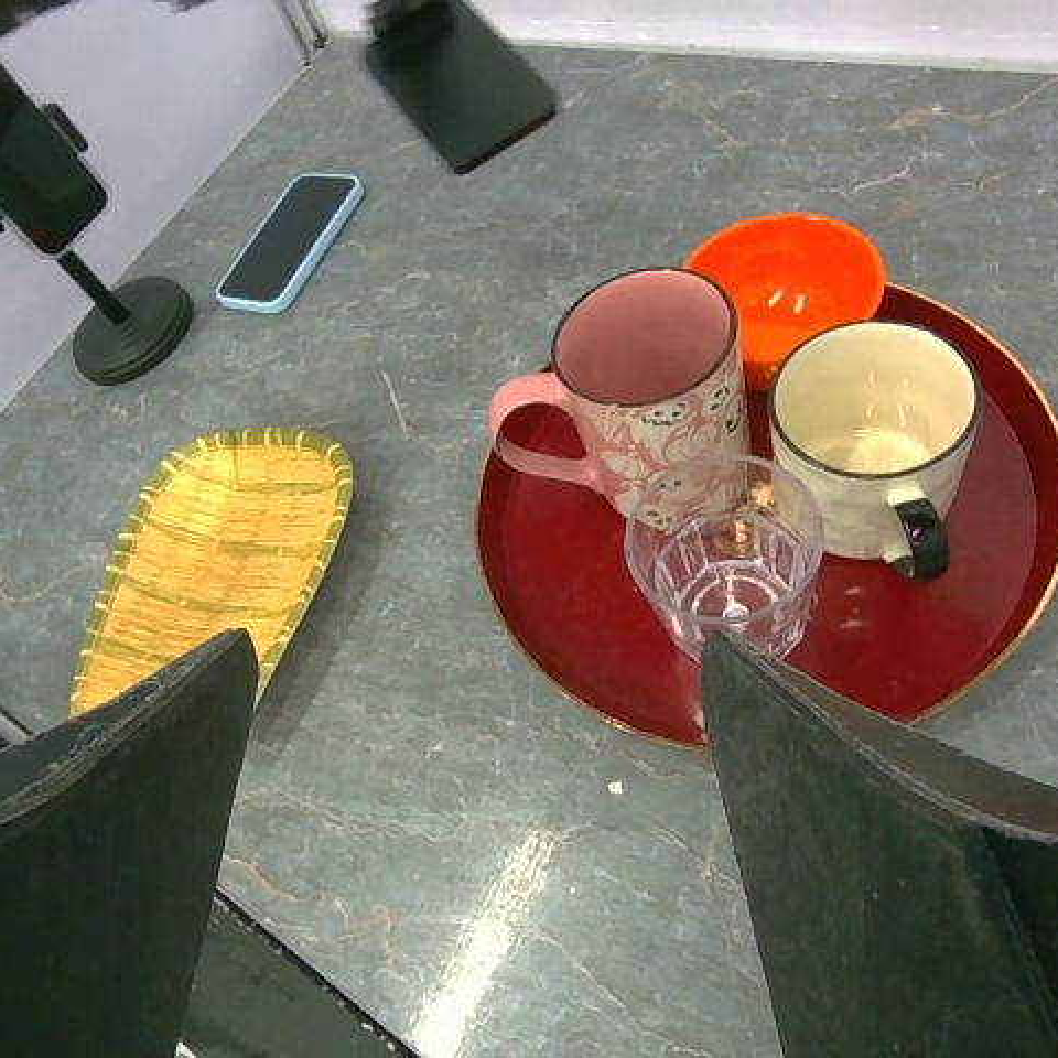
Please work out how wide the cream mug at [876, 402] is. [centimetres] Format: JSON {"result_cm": 8.3}
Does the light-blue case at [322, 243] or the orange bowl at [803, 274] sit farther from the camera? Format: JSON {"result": "light-blue case"}
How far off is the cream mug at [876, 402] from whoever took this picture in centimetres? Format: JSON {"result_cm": 42.7}
